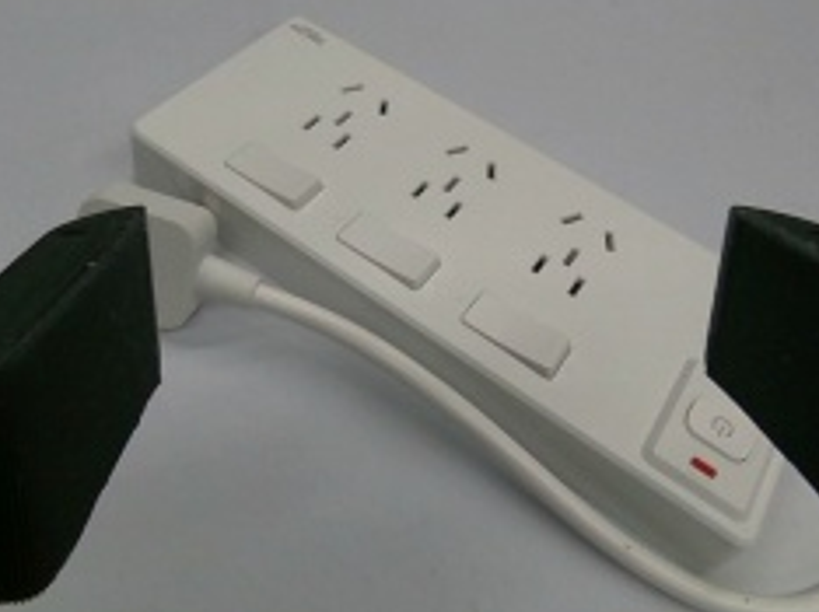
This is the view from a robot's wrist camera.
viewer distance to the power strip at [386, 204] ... 236 millimetres
